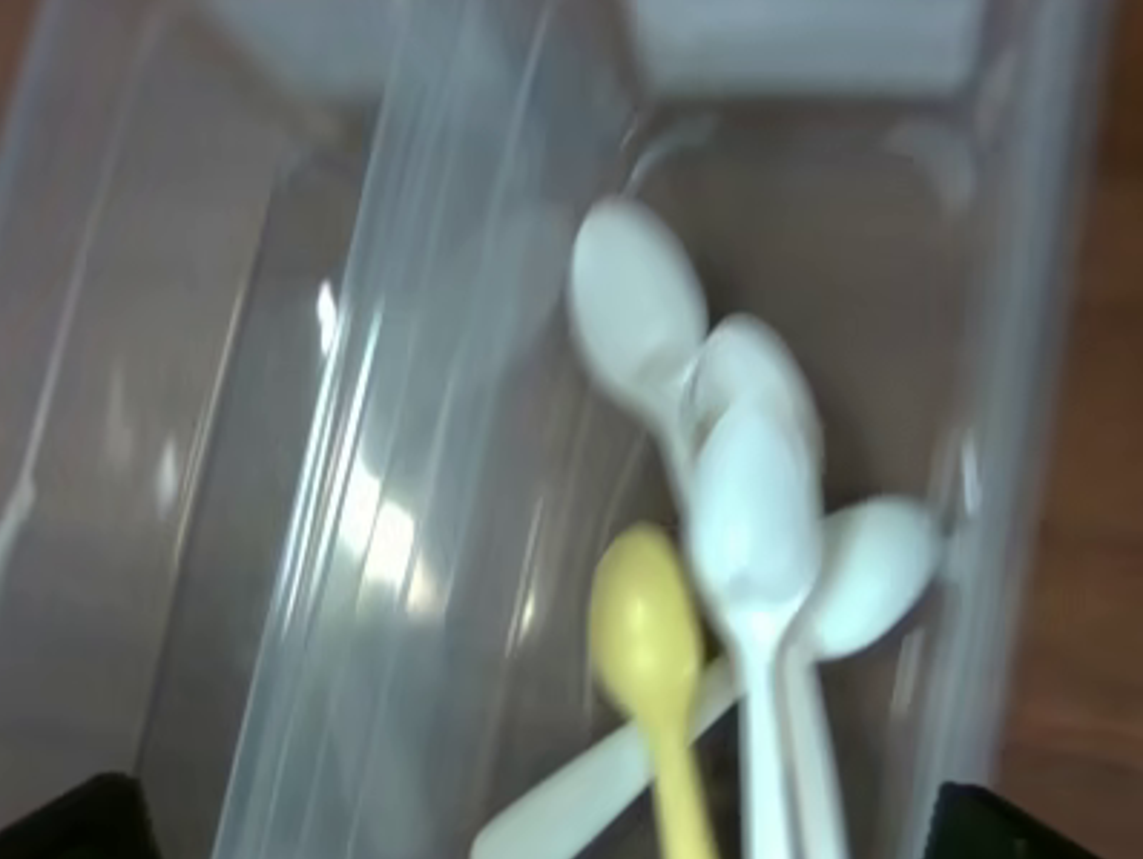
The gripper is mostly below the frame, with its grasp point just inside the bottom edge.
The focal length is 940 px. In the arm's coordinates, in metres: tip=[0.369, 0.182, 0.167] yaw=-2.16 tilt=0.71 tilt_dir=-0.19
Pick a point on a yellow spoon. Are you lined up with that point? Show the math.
Yellow spoon: pixel (644, 624)
Where the gripper would land, going straight down: (734, 741)
Error right in the picture ≈ -0.022 m
Error up in the picture ≈ 0.031 m
Picture right, in the arm's axes = (cos(yaw), sin(yaw)) = (cos(-2.16), sin(-2.16)) = (-0.556, -0.831)
Picture up, in the arm's axes = (-sin(yaw), cos(yaw)) = (0.831, -0.556)
Move = error right · picture right + error up · picture up = -0.022 · (-0.556, -0.831) + 0.031 · (0.831, -0.556) = (0.038, 0.001) m
Target = tip + move = (0.369, 0.182) + (0.038, 0.001) = (0.407, 0.183) m
Distance to move = √(0.038² + 0.001²) = 0.038 m
Lined up (within 0.02 m)? 0.038 ≥ 0.02, so no
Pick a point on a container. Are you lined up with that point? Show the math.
Container: pixel (311, 440)
Where the gripper would land, going straight down: (734, 741)
Error right in the picture ≈ -0.145 m
Error up in the picture ≈ 0.098 m
Picture right, in the arm's axes = (cos(yaw), sin(yaw)) = (cos(-2.16), sin(-2.16)) = (-0.556, -0.831)
Picture up, in the arm's axes = (-sin(yaw), cos(yaw)) = (0.831, -0.556)
Move = error right · picture right + error up · picture up = -0.145 · (-0.556, -0.831) + 0.098 · (0.831, -0.556) = (0.162, 0.066) m
Target = tip + move = (0.369, 0.182) + (0.162, 0.066) = (0.531, 0.248) m
Distance to move = √(0.162² + 0.066²) = 0.175 m
Lined up (within 0.02 m)? 0.175 ≥ 0.02, so no
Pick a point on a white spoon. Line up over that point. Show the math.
White spoon: pixel (638, 300)
Where the gripper would land, going straight down: (734, 741)
Error right in the picture ≈ -0.022 m
Error up in the picture ≈ 0.125 m
Picture right, in the arm's axes = (cos(yaw), sin(yaw)) = (cos(-2.16), sin(-2.16)) = (-0.556, -0.831)
Picture up, in the arm's axes = (-sin(yaw), cos(yaw)) = (0.831, -0.556)
Move = error right · picture right + error up · picture up = -0.022 · (-0.556, -0.831) + 0.125 · (0.831, -0.556) = (0.116, -0.051) m
Target = tip + move = (0.369, 0.182) + (0.116, -0.051) = (0.485, 0.131) m
Distance to move = √(0.116² + (-0.051)²) = 0.127 m
Lined up already (within 0.02 m)? 0.127 ≥ 0.02, so no
